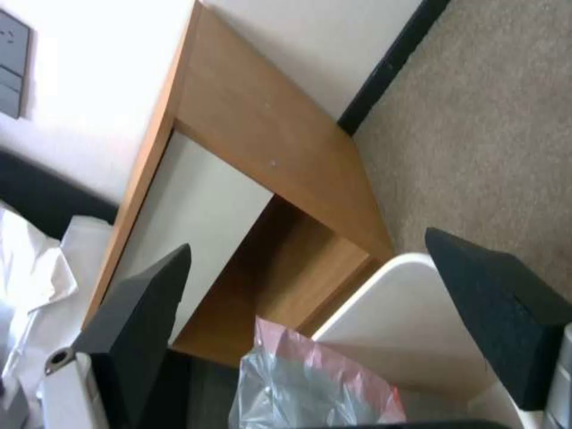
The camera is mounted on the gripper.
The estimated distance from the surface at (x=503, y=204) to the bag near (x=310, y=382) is 38.5 centimetres.
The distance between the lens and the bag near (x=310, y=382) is 26.2 centimetres.
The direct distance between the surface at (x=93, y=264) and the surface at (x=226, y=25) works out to 49.8 centimetres.
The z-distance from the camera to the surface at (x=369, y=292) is 25.0 centimetres.
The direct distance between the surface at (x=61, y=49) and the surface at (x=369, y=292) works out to 68.8 centimetres.
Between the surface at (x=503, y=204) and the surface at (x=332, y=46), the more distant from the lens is the surface at (x=332, y=46).
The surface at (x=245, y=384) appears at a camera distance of 28.5 centimetres.
